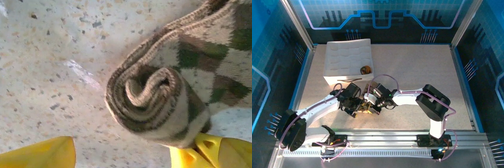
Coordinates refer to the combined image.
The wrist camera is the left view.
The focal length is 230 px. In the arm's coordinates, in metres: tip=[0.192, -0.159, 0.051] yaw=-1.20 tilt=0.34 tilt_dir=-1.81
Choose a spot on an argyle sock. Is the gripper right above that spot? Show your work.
Argyle sock: at (231, 51)
Spot straight below the gripper: (136, 119)
Error right in the image ≈ 0.051 m
Error up in the image ≈ 0.021 m
Image right, in the arm's axes = (cos(yaw), sin(yaw)) = (cos(-1.20), sin(-1.20)) = (0.362, -0.932)
Image up, in the arm's axes = (-sin(yaw), cos(yaw)) = (0.932, 0.362)
Move = error right × image right + error up × image up = 0.051 × (0.362, -0.932) + 0.021 × (0.932, 0.362) = (0.038, -0.040) m
Target = tip + move = (0.192, -0.159) + (0.038, -0.040) = (0.230, -0.199) m
Distance to move = √(0.038² + (-0.040)²) = 0.055 m
Lined up (within 0.02 m)? 0.055 ≥ 0.02, so no
